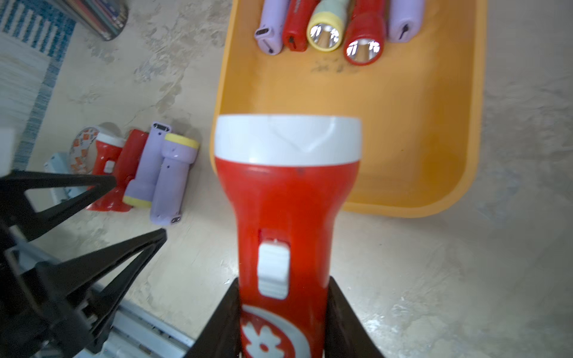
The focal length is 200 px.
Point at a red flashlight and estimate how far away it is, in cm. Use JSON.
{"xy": [367, 27], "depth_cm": 23.2}
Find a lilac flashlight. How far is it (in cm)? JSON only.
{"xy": [180, 148], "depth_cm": 28.6}
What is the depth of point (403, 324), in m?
0.218
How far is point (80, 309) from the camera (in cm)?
13.5
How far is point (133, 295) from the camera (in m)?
0.315
